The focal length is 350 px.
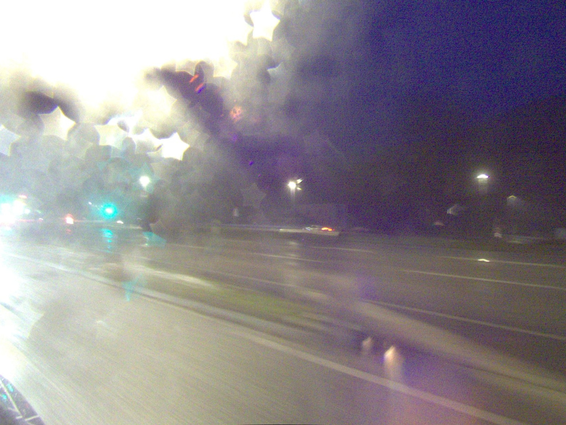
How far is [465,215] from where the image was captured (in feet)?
76.3

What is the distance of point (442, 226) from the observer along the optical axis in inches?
2064

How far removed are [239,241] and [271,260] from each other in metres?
8.75

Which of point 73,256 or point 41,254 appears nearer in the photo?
point 73,256

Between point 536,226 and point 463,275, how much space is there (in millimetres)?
50371

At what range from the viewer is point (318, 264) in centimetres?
1037

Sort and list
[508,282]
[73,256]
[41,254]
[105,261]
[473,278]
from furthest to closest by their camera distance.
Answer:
[41,254]
[73,256]
[105,261]
[473,278]
[508,282]

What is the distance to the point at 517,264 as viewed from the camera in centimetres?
1001

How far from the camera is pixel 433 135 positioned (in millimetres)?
20924

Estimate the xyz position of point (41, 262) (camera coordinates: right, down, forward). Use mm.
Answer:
(-7185, 1441, 10528)

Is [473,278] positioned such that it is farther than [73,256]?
No

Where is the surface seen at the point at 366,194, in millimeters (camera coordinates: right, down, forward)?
(5520, -1126, 23373)

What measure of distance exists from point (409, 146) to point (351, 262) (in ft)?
50.6

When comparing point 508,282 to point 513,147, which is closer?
point 508,282

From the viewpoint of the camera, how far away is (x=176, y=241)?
2041 centimetres

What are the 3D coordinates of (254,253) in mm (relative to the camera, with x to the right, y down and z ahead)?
(-1096, 1542, 13760)

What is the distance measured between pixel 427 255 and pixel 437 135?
10467 millimetres

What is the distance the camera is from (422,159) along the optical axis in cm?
1862

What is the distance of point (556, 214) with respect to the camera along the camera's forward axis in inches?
2672

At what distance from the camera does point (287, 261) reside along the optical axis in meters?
11.3

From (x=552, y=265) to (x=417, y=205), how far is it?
11.5 metres

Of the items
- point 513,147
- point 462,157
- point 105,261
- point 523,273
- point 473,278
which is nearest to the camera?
point 473,278

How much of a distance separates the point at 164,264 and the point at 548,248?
14007mm
